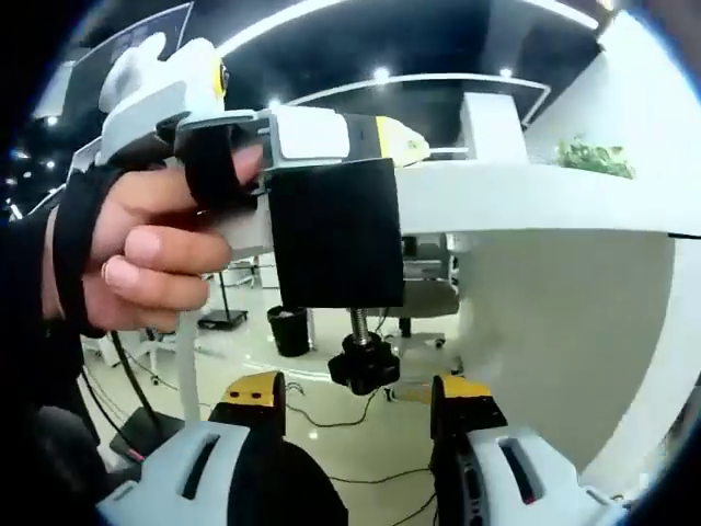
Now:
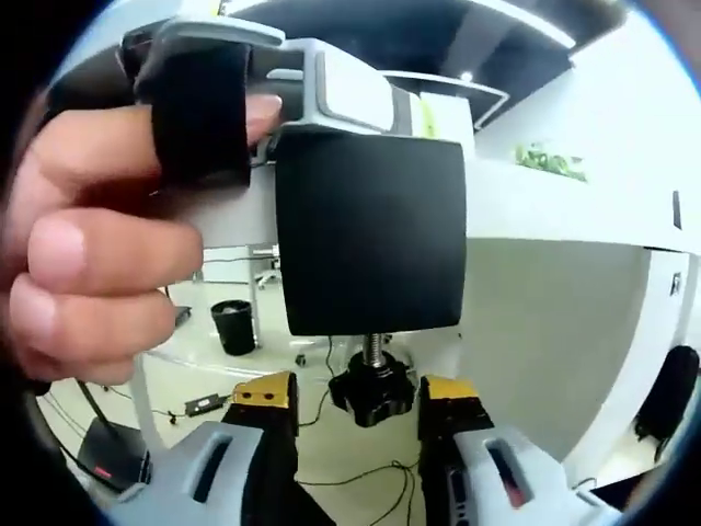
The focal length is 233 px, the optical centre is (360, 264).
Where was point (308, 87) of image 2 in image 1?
[273, 144]
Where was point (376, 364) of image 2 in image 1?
[362, 342]
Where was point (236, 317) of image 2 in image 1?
[291, 320]
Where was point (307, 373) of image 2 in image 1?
hidden
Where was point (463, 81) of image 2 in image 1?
[503, 77]
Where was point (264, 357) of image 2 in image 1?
[316, 359]
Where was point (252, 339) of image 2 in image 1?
[307, 342]
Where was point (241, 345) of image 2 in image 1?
[295, 348]
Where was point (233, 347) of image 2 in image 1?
[288, 349]
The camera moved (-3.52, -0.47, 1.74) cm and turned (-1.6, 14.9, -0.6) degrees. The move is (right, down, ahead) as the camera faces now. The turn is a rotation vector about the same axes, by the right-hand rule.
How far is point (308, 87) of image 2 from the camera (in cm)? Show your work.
Same point in image 1: (273, 144)
Lens distortion: too large to triangulate
Estimated depth ≈ 4.1 cm
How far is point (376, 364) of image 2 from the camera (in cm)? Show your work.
Same point in image 1: (362, 342)
Lens distortion: too large to triangulate
Estimated depth ≈ 9.1 cm
